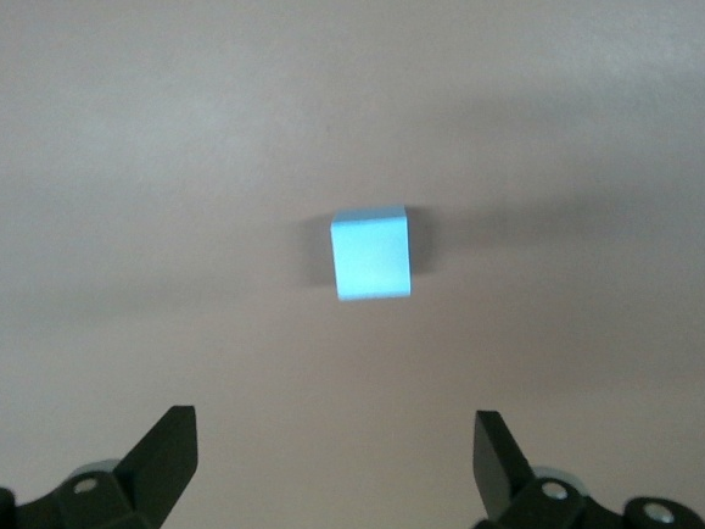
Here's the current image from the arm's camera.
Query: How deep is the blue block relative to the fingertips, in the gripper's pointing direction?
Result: Around 21 cm.
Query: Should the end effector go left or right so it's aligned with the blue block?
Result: Right.
